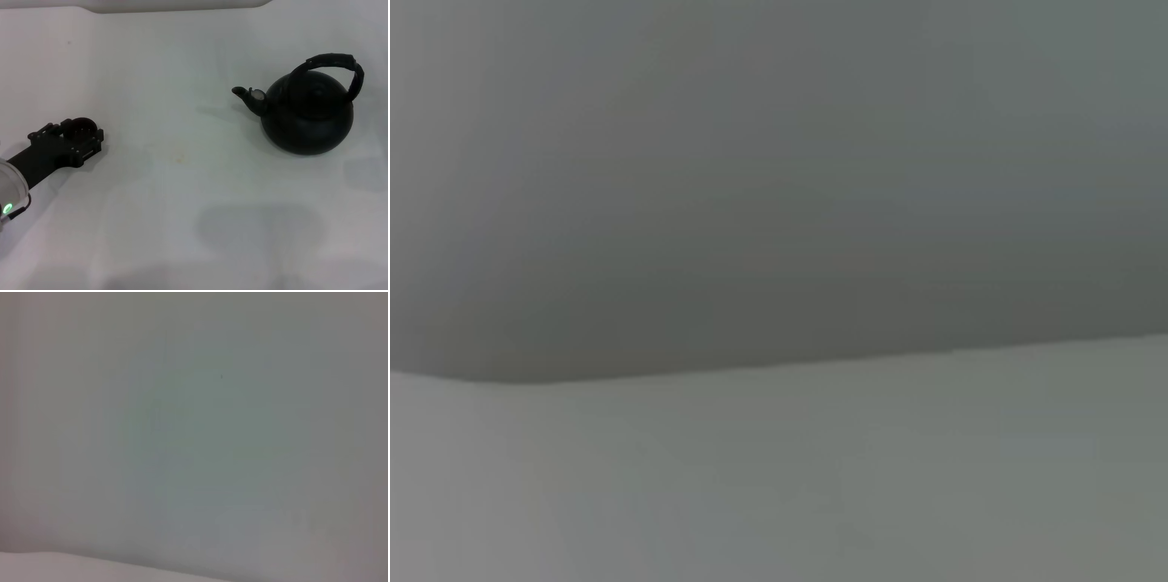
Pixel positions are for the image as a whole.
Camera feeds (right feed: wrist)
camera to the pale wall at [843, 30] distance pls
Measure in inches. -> around 17.7 inches
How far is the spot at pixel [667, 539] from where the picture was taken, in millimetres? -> around 370 millimetres
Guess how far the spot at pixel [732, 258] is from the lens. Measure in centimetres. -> around 46.0 centimetres
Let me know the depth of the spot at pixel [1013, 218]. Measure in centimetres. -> around 49.0 centimetres
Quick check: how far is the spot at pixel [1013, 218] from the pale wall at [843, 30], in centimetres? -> around 7.6 centimetres
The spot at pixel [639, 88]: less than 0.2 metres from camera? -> nope
